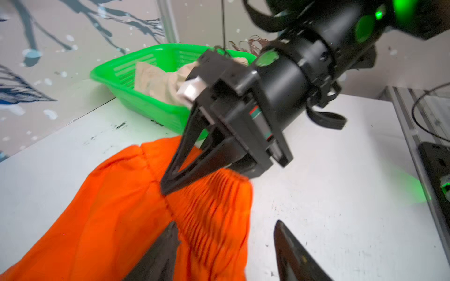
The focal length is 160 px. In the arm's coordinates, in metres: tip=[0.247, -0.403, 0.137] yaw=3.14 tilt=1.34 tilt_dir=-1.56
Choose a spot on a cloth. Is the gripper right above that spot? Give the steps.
Cloth: at (157, 83)
Spot straight below the gripper: (230, 278)
Gap right in the picture ≈ -0.162 m
Gap up in the picture ≈ 0.334 m
Picture right, in the arm's axes = (cos(yaw), sin(yaw)) = (cos(3.14), sin(3.14)) = (-1.000, 0.002)
Picture up, in the arm's axes = (-sin(yaw), cos(yaw)) = (-0.002, -1.000)
Move = gap right × picture right + gap up × picture up = -0.162 × (-1.000, 0.002) + 0.334 × (-0.002, -1.000) = (0.161, -0.334) m
Goal = tip + move = (0.247, -0.403) + (0.161, -0.334) = (0.408, -0.737) m
Length of the move = √(0.161² + (-0.334)²) = 0.371 m
Lined up (within 0.02 m)? 0.371 ≥ 0.02, so no
